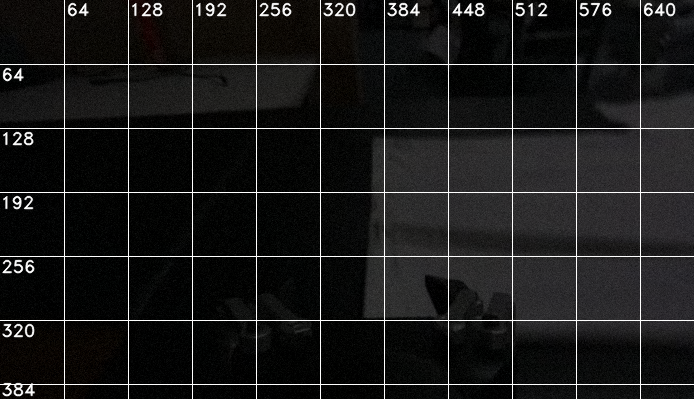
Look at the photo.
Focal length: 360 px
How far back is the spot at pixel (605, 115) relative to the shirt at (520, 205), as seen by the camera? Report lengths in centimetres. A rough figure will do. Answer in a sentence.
I'd say 16 centimetres.
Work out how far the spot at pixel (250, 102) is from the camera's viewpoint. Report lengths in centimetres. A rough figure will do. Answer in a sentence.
I'd say 82 centimetres.
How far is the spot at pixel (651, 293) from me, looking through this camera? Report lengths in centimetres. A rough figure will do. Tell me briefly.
Estimated at 29 centimetres.
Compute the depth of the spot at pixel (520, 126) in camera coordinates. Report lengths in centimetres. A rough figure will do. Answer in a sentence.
Its depth is about 56 centimetres.
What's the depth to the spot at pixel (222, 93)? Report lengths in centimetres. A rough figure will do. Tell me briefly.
Roughly 90 centimetres.
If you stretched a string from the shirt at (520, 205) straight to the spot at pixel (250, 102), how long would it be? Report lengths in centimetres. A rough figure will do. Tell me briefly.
Best guess: 63 centimetres.
